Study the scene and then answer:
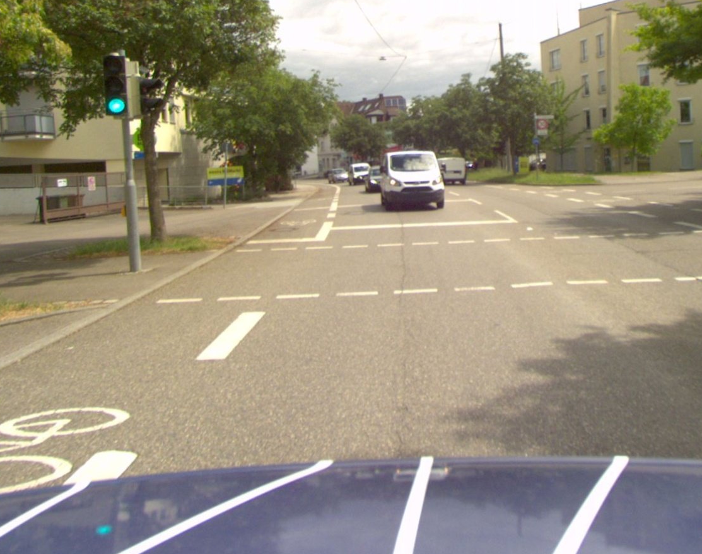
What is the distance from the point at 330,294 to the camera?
25.7ft

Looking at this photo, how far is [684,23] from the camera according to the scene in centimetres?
1266

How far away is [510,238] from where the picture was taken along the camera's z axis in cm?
1198

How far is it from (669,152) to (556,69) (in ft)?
45.6

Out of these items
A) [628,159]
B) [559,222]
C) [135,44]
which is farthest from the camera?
[628,159]

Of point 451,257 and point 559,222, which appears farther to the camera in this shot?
point 559,222

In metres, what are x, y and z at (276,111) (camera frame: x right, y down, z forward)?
(-3.91, -9.11, 31.33)

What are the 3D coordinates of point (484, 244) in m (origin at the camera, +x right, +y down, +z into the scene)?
(2.76, -0.64, 11.42)

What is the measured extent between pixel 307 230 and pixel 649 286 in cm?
982

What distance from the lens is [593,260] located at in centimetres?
907

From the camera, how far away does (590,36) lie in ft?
136

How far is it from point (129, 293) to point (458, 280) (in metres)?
4.55

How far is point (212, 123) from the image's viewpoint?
104 ft

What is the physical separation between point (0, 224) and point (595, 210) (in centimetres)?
2006

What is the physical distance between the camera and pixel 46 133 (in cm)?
2654

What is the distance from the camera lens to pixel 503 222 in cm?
1501

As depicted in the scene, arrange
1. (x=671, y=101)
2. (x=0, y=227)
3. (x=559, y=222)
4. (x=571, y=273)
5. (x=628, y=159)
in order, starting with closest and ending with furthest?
(x=571, y=273) < (x=559, y=222) < (x=0, y=227) < (x=671, y=101) < (x=628, y=159)

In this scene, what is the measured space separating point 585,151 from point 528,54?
13.4 m

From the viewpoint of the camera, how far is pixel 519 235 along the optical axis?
1255cm

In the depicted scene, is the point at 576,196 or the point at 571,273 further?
the point at 576,196

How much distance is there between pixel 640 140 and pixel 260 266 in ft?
103

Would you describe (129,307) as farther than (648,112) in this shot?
No

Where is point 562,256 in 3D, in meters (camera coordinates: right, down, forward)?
(3.71, -0.34, 9.62)
